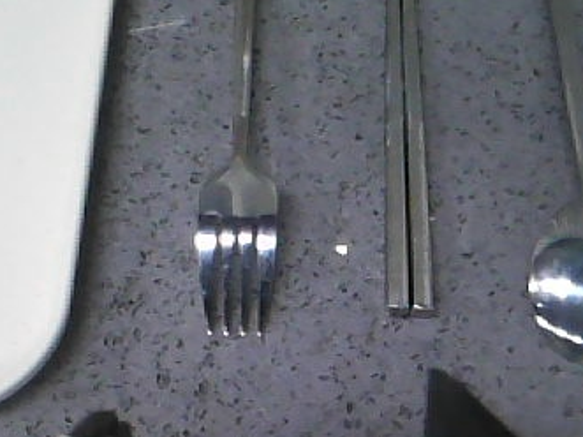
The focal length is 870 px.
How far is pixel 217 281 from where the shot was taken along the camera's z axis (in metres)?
0.253

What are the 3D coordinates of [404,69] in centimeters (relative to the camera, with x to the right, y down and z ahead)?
(3.8, -5.0, 29.3)

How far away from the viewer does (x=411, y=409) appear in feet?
0.787

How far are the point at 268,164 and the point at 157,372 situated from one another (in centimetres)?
7.6

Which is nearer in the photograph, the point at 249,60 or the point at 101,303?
the point at 101,303

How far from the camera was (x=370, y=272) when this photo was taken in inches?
10.21

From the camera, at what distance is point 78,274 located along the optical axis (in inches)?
10.03

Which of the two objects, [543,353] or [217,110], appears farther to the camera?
[217,110]

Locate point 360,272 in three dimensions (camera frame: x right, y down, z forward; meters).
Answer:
(0.020, 0.016, 0.259)

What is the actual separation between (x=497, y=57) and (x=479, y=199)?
57 mm

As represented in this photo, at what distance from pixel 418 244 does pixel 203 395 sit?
0.078 meters

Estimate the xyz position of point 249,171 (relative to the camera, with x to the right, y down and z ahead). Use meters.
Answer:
(-0.013, -0.014, 0.268)

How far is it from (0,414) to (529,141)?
0.181m

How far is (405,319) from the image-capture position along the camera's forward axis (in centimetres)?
25.3

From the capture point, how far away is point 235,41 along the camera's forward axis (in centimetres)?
29.8

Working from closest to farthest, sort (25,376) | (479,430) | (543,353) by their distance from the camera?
(479,430) < (25,376) < (543,353)

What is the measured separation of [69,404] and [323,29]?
152 millimetres

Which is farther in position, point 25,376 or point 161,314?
point 161,314

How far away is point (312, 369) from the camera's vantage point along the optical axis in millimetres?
244

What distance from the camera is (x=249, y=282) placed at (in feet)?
0.835

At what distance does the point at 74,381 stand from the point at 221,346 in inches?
1.64

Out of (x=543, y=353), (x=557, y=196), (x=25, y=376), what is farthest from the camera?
(x=557, y=196)

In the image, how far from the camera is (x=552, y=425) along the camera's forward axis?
23.9 centimetres
